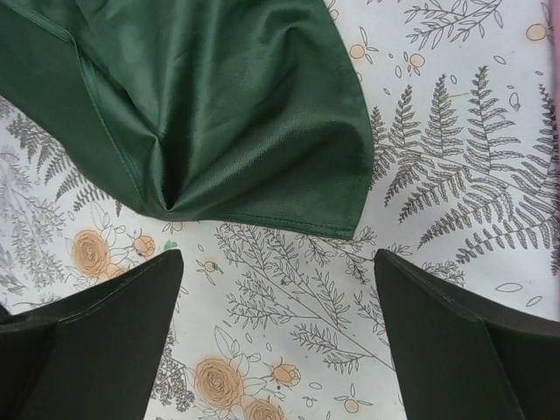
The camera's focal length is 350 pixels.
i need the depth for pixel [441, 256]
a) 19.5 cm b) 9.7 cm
a) 19.5 cm

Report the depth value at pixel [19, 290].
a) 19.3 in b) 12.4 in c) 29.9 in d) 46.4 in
b) 12.4 in

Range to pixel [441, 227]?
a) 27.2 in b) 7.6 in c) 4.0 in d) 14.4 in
b) 7.6 in

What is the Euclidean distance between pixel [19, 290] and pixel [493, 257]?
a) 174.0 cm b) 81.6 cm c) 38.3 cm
c) 38.3 cm

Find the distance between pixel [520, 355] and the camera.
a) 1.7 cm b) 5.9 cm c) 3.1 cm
b) 5.9 cm

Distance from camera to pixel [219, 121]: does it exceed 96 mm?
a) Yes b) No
a) Yes

